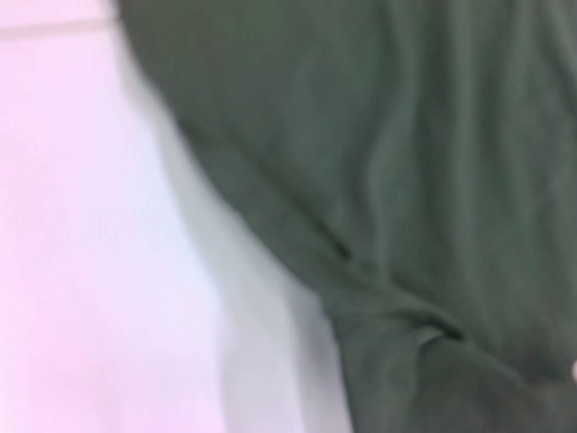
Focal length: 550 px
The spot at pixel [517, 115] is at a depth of 338 millimeters.
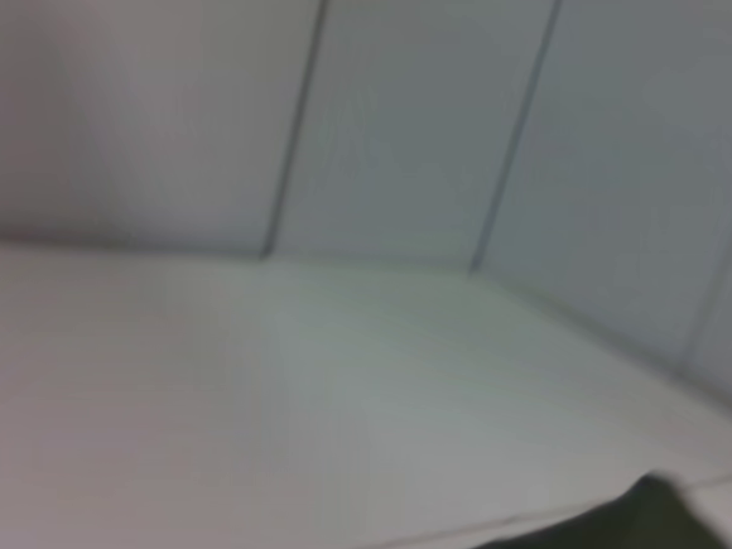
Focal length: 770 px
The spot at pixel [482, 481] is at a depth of 625 millimeters.
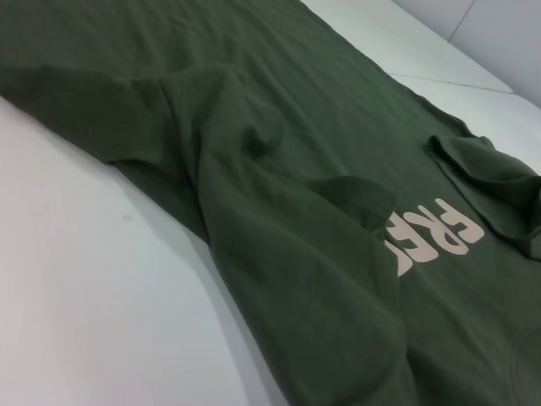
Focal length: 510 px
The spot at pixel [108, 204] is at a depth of 266 millimeters.
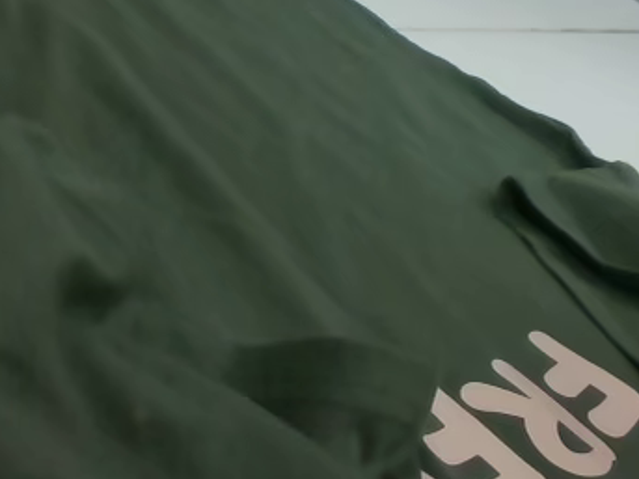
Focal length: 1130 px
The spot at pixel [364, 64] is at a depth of 595 millimeters.
